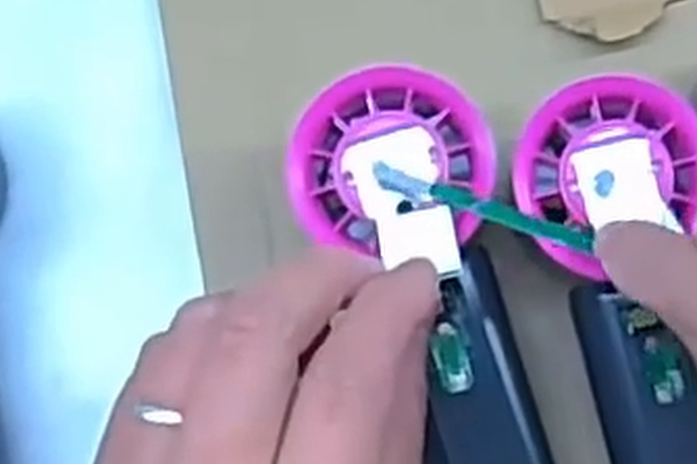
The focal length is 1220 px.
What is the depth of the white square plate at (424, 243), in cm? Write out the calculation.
Edges: (378, 239), (458, 239)
Actual size ≈ 2.2 cm
Size in pixels = 458 - 378 = 80 px
Distance from the camera = focal length * actual size / size in pixels = 1220 * 2.2 / 80 = 33.5 cm
